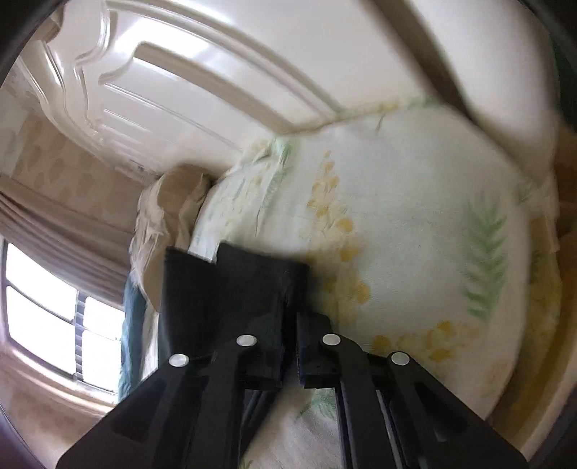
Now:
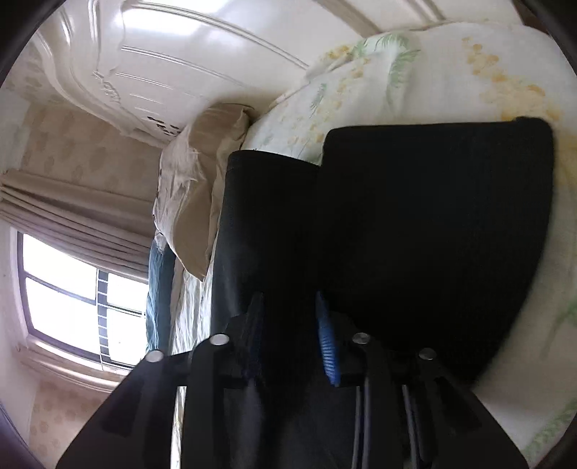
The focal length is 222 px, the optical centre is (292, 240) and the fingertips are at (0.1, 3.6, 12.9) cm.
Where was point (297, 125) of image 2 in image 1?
[223, 214]
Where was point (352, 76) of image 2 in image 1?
[255, 181]
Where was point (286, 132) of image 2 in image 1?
[218, 216]
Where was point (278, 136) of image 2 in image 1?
[214, 218]
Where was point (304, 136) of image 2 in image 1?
[222, 229]
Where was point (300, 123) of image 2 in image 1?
[224, 213]
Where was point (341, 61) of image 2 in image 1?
[262, 154]
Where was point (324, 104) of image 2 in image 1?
[237, 203]
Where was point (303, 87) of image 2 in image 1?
[238, 170]
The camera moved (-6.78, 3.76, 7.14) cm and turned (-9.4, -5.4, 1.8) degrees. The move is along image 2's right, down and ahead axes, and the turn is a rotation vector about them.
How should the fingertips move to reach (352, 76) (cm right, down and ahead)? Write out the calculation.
Match in image 1: (255, 181)
Lens distortion: too large to triangulate
Estimated depth ≈ 13.5 cm
Right of the camera ≈ 4.7 cm
Down from the camera ≈ -13.0 cm
Offset = (right, down, depth) - fingertips = (4.7, -13.0, 13.5) - (0.1, 3.6, 12.9) = (4.6, -16.6, 0.6) cm
Between the fingers? no
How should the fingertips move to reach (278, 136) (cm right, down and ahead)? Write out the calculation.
Match in image 1: (214, 218)
Lens distortion: too large to triangulate
Estimated depth ≈ 23.1 cm
Right of the camera ≈ -1.6 cm
Down from the camera ≈ -11.7 cm
Offset = (right, down, depth) - fingertips = (-1.6, -11.7, 23.1) - (0.1, 3.6, 12.9) = (-1.7, -15.3, 10.2) cm
Between the fingers? no
